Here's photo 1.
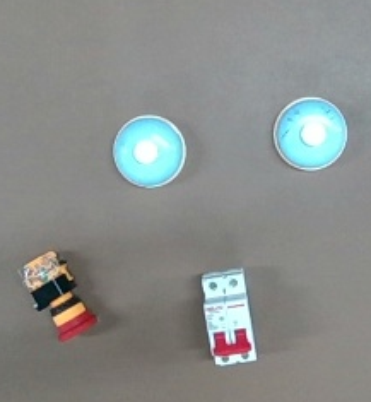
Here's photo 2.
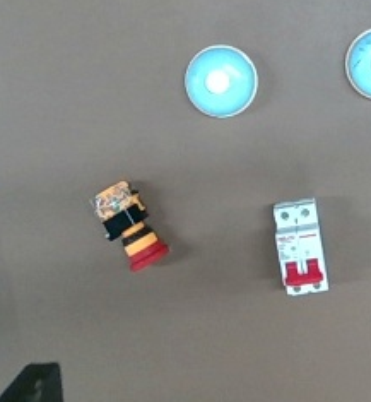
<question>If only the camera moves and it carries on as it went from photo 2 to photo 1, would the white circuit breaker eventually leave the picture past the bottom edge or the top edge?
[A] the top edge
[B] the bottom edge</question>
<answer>[B] the bottom edge</answer>
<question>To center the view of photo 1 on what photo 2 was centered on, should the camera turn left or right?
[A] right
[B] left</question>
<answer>[B] left</answer>
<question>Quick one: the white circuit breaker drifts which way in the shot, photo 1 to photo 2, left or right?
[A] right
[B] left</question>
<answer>[A] right</answer>
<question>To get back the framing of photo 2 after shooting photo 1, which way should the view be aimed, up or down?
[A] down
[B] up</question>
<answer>[A] down</answer>
